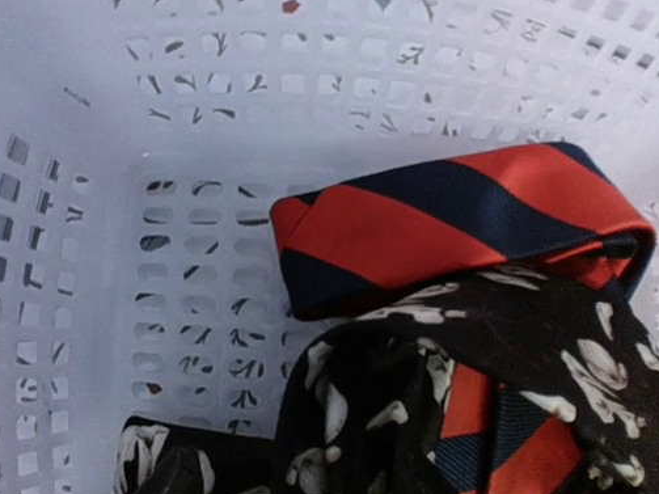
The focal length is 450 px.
> Range to pixel column 438, row 302?
about 0.101 m
> Range to pixel column 414, row 363?
about 0.111 m
> Range to pixel column 594, row 209?
about 0.118 m
> Range to pixel column 540, row 417?
about 0.122 m
> Range to pixel column 241, row 157?
about 0.145 m
> Range to pixel column 453, row 375?
about 0.127 m
